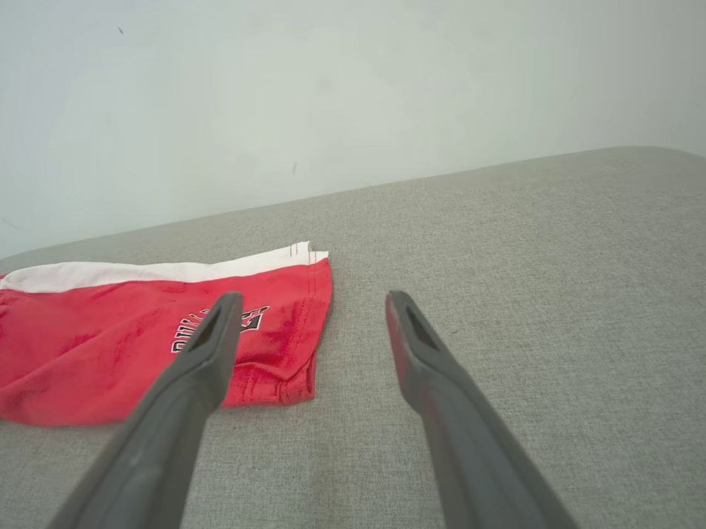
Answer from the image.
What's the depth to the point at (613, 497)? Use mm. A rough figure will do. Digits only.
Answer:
152
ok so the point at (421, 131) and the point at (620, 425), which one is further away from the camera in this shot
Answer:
point at (421, 131)
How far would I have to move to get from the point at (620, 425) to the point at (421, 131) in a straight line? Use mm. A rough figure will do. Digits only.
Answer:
462
